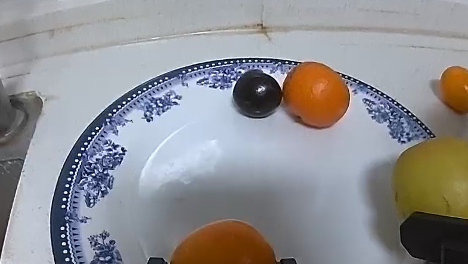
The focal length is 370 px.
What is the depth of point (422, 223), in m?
0.122
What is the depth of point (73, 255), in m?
0.149
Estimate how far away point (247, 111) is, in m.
0.215
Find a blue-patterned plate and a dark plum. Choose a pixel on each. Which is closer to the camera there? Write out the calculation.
Blue-patterned plate: pixel (83, 188), depth ≈ 17.5 cm
Dark plum: pixel (256, 94), depth ≈ 20.9 cm
Compare the depths: 17.5 < 20.9
Closer: blue-patterned plate
